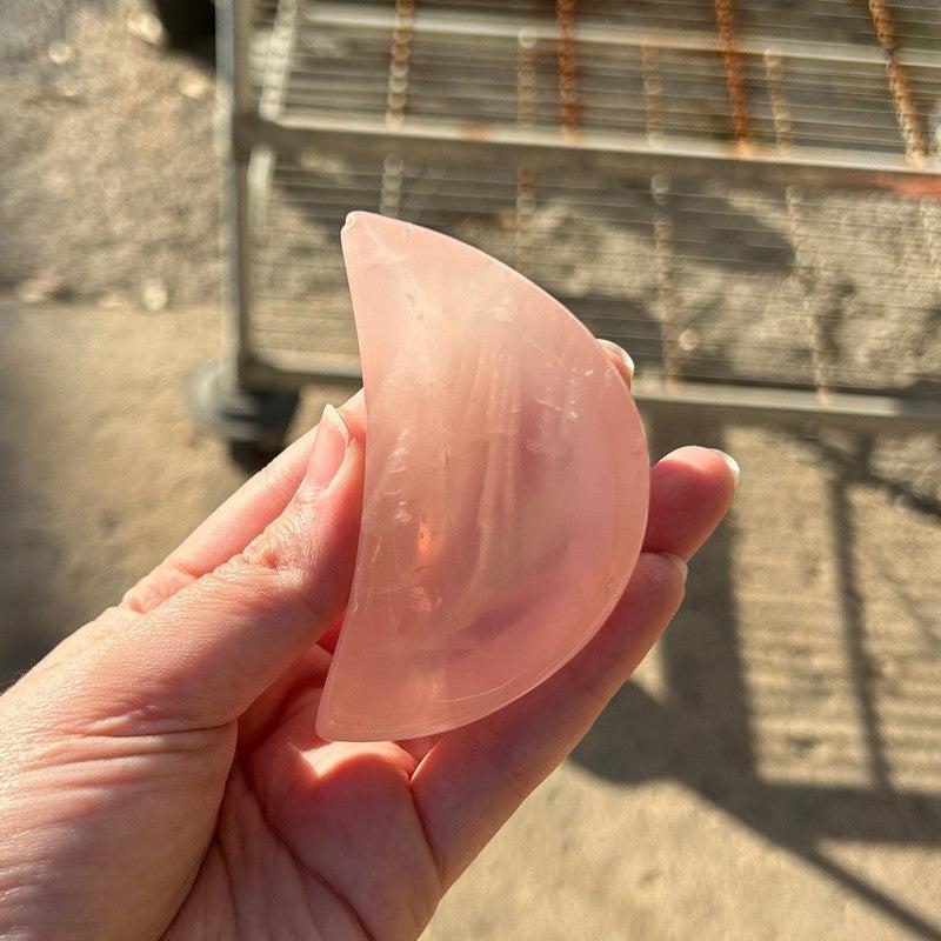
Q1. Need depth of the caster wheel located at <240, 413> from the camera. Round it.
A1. 147 centimetres

